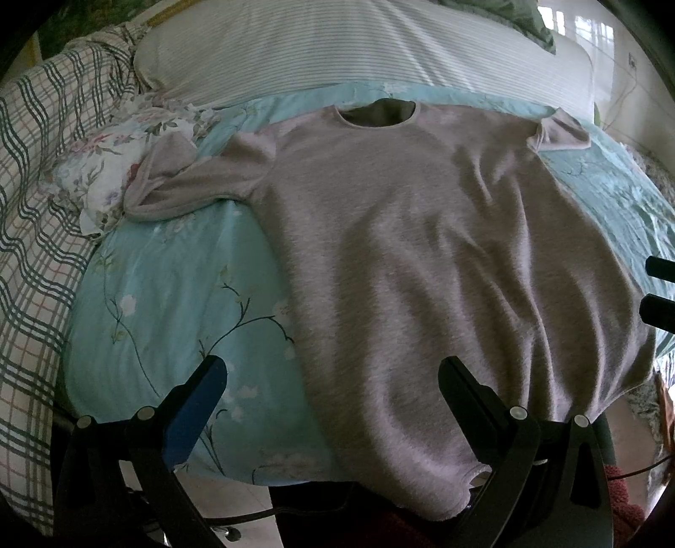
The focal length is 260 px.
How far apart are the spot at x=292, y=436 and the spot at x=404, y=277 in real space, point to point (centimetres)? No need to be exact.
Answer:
My estimate is 15 centimetres.
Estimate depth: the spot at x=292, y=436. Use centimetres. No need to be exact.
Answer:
About 16 centimetres from the camera.
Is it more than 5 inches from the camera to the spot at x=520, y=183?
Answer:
Yes.
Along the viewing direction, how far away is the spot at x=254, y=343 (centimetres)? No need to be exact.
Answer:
Depth: 19 centimetres.
